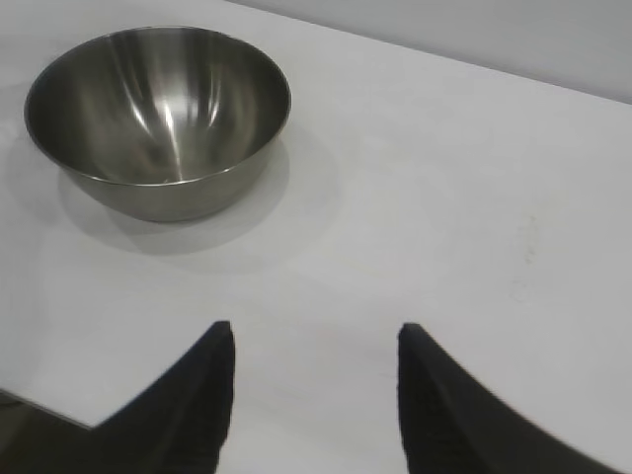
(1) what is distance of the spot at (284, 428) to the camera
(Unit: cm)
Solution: 35.4 cm
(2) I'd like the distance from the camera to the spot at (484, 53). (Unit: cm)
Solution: 69.1 cm
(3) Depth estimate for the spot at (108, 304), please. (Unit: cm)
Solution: 40.8 cm
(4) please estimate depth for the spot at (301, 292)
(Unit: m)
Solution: 0.427 m
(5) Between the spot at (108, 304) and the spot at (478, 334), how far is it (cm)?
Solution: 29.9 cm
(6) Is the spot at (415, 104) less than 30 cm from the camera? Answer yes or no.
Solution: no
